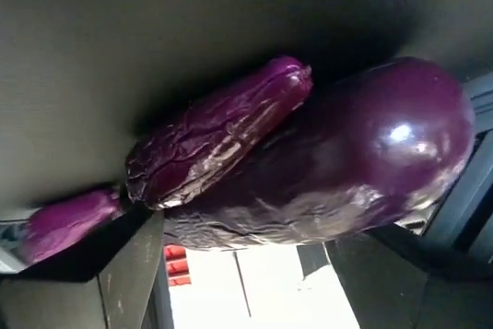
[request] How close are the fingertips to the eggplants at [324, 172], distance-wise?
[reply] It's 5.0cm.
